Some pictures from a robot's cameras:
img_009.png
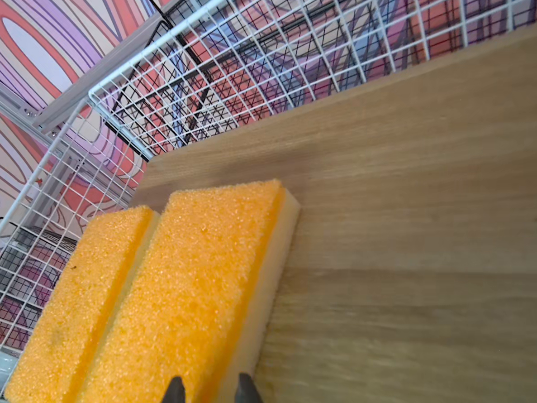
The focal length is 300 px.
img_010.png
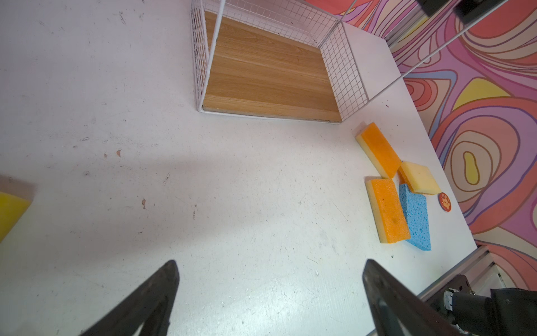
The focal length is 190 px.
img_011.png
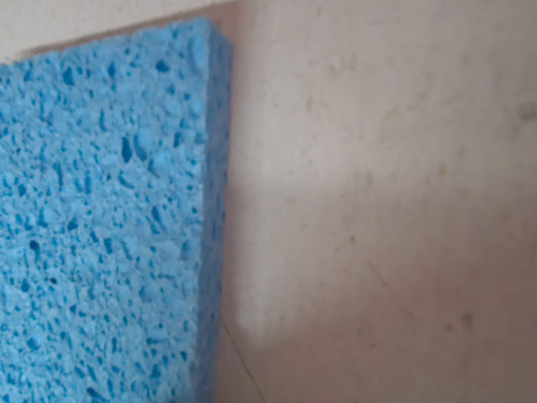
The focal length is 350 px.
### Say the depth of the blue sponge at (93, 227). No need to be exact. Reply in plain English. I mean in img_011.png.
It's roughly 8cm from the lens.

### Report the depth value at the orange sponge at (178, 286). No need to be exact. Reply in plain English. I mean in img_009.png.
Roughly 12cm from the viewpoint.

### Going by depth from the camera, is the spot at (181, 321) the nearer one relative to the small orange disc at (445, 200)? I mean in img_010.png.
Yep

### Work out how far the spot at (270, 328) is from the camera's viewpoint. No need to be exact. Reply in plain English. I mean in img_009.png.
Approximately 12cm.

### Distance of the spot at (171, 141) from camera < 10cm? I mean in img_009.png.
Nope

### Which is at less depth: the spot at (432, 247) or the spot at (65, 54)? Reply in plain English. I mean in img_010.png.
the spot at (65, 54)

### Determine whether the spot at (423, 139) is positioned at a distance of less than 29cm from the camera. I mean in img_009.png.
Yep

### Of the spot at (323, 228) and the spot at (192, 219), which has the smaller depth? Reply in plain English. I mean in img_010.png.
The spot at (192, 219), by the look of it.

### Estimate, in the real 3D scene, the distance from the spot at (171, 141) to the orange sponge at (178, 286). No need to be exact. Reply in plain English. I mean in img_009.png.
Close to 15cm.

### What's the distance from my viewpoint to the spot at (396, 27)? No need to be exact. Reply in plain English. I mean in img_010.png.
Somewhere near 71cm.

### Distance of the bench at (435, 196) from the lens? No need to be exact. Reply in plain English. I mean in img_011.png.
It's 8cm away.

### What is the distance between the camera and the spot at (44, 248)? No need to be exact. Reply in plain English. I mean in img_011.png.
Roughly 8cm.

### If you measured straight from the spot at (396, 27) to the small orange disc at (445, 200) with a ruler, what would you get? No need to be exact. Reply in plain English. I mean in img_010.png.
Somewhere around 61cm.

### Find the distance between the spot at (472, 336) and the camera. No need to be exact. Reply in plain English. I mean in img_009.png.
Estimated at 9cm.

